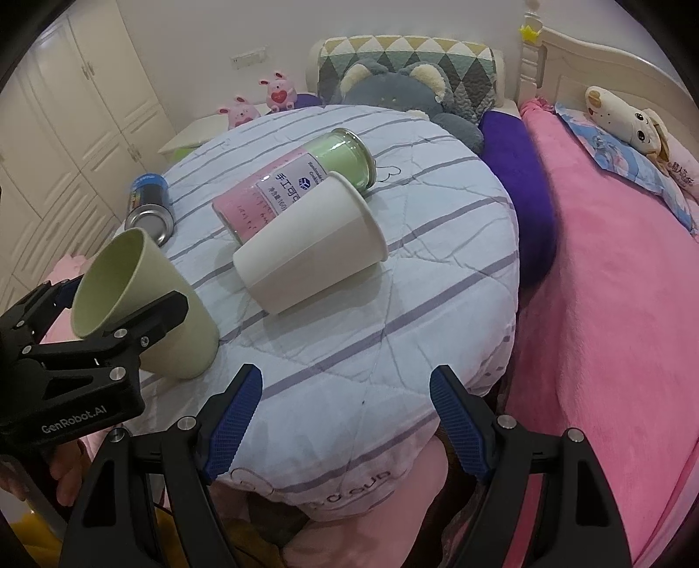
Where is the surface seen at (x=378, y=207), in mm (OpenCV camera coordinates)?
(31, -83, 231)

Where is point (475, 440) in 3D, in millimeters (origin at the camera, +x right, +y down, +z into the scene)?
(40, 43, 67)

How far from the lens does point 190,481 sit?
0.157 ft

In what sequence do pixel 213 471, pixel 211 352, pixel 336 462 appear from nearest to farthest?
1. pixel 213 471
2. pixel 336 462
3. pixel 211 352

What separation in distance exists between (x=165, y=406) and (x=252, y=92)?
1.563 metres

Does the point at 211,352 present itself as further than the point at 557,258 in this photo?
No

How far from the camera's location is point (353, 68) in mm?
668

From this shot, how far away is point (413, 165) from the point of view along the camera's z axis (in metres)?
0.258

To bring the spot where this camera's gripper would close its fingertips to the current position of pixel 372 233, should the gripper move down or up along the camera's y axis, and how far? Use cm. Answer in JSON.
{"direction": "up", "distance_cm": 7.5}

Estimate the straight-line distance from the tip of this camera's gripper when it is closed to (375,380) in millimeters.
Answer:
37

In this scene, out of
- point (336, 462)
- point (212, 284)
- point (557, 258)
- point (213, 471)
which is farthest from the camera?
point (557, 258)

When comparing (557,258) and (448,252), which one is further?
(557,258)

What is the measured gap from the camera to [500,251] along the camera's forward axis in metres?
0.194

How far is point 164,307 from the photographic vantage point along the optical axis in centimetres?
11.4

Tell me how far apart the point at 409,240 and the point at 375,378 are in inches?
4.39

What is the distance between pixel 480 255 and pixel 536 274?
16.40 inches

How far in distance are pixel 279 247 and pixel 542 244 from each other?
0.512m

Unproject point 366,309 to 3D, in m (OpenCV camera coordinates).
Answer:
(0.015, 0.007, 0.183)

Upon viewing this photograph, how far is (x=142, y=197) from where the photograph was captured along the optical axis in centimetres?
23.4

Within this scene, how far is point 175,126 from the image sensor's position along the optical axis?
4.617 feet

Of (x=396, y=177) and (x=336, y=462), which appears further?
(x=396, y=177)

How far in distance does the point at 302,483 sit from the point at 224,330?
0.127m

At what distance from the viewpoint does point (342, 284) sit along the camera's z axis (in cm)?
19.6

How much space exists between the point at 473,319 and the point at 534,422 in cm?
33.9

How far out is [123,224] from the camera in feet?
1.080

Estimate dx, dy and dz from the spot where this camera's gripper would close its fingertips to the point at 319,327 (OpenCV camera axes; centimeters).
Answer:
(-1.8, -1.7, 5.3)

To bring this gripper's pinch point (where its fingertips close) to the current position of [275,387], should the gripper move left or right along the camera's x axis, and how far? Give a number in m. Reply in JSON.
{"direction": "left", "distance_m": 0.045}
